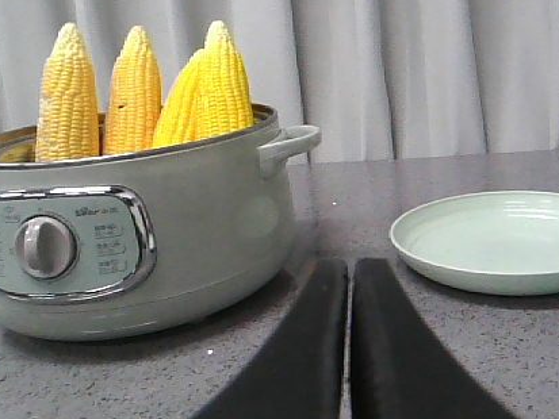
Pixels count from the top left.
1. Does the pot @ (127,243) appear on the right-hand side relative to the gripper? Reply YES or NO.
NO
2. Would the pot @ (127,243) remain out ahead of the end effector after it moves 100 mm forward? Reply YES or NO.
YES
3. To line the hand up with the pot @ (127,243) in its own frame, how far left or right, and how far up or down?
138 mm to the left, 142 mm down
